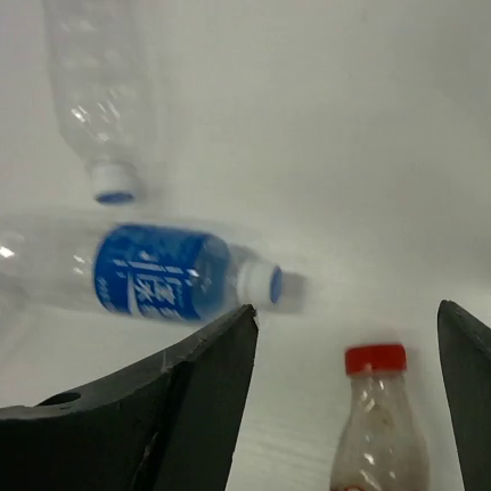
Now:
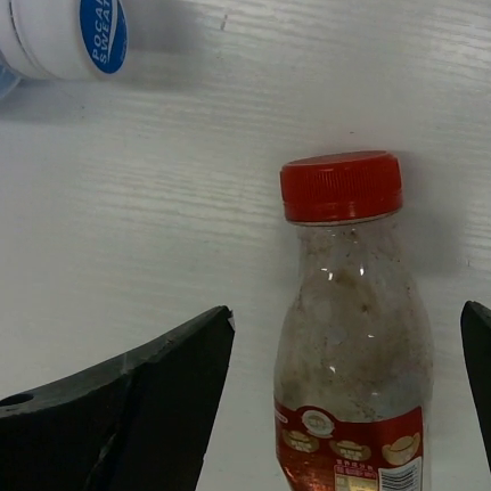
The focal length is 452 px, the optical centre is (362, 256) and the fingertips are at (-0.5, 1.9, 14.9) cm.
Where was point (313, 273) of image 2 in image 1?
[357, 403]
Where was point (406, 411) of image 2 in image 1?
out of view
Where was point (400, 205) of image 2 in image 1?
[405, 368]
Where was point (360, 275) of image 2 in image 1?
[383, 403]
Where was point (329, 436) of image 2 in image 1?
out of view
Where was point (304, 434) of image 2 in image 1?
out of view
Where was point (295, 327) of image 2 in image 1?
[346, 437]
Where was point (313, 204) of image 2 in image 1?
[359, 364]
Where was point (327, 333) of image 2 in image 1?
[363, 435]
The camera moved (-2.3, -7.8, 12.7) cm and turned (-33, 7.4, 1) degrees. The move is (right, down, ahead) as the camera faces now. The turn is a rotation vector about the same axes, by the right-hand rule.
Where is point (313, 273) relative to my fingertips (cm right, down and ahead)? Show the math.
Same point in image 1: (357, 403)
Lens distortion: small
With the camera's turn undone = (357, 403) rotated by (33, -7.4, -1) degrees = (297, 135)
Parallax in y = 135 − 273 = -138 px
Pixels from centre = 135 − 256 = -121 px
Depth = (focal length × move down − pixels from centre × move ahead) / parallax = (452 × (-7.8) − (-121) × 12.7) / (-138) = (-3525.6 − (-1536.7)) / (-138) = -1988.9 / (-138) = 14.4 cm
Right of the camera = (x − centre x) × depth / focal length = (313 − 362) × 14.4 / 452 = -1.6 cm
Down from the camera = (y − centre y) × depth / focal length = (273 − 256) × 14.4 / 452 = 0.5 cm
From the fingertips = (right, down, depth) − fingertips = (-1.6, 0.5, 14.4) − (-0.5, 1.9, 14.9) = (-1.1, -1.4, -0.5) cm
Is that point where the fingertips would close? maybe
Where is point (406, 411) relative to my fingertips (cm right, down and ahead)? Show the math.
Same point in image 1: out of view, so can't triangulate
Estimated depth ≈ 15.2 cm
Right of the camera = (x − centre x) × depth / focal length = (406 − 362) × 15.2 / 452 = 1.5 cm
Down from the camera = (y − centre y) × depth / focal length = (411 − 256) × 15.2 / 452 = 5.2 cm
From the fingertips = (right, down, depth) − fingertips = (1.5, 5.2, 15.2) − (-0.5, 1.9, 14.9) = (2.0, 3.3, 0.3) cm
Is that point where the fingertips would close? no
